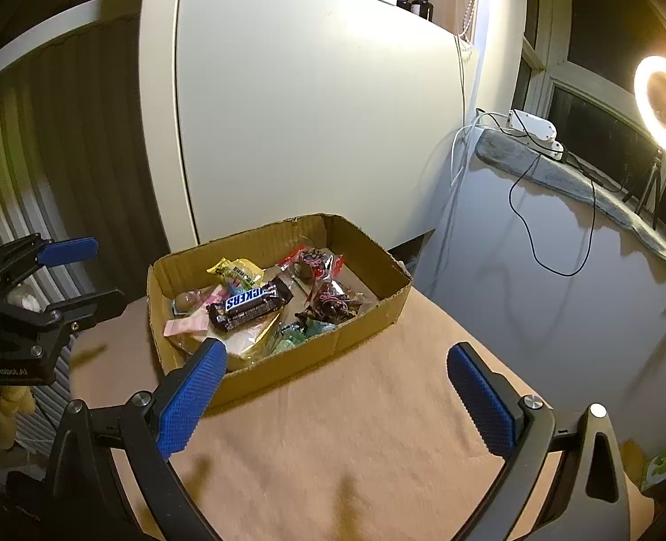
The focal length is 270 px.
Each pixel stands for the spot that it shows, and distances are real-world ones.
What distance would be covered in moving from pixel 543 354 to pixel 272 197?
756 mm

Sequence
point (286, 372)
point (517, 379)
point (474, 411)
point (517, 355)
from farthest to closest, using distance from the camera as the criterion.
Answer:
point (517, 355) → point (517, 379) → point (286, 372) → point (474, 411)

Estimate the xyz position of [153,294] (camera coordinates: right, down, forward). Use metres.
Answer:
(-0.188, 0.026, 0.242)

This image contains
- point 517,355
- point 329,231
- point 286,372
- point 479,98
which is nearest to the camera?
point 286,372

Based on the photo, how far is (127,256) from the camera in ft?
1.223

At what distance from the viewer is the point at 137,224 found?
0.358 metres

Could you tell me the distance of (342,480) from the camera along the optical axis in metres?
0.177

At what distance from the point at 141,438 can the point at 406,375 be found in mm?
255

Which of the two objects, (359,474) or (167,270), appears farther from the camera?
(167,270)

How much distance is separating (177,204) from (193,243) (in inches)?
2.39

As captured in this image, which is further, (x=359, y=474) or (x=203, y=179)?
(x=203, y=179)

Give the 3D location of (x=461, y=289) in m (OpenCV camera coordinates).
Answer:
(0.376, 0.057, 0.737)

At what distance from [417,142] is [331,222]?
273 millimetres

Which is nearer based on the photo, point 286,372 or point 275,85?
point 286,372

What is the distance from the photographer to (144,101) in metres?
0.179

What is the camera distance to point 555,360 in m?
0.522

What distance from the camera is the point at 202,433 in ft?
0.630

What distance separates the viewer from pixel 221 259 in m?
0.317

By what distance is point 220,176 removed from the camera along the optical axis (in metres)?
0.297

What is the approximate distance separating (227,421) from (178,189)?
247 millimetres

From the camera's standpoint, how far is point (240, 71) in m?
0.230

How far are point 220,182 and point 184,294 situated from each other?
0.141 metres

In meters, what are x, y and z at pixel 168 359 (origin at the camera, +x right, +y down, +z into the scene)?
(-0.146, 0.079, 0.202)
